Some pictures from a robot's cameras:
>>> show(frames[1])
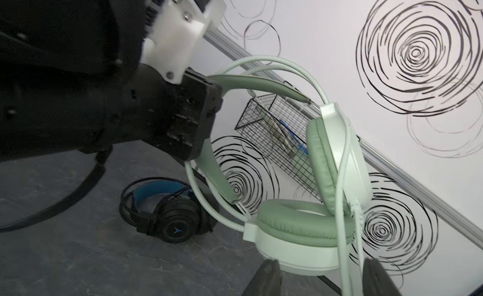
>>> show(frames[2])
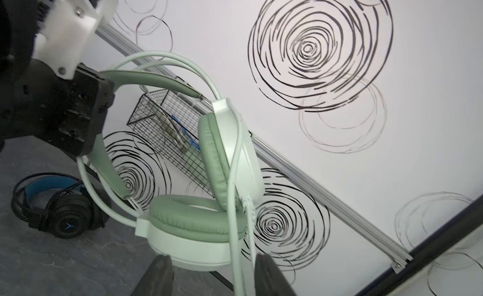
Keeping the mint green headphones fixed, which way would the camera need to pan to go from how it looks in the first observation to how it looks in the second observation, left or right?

Right

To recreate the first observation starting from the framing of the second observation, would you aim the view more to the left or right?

Left

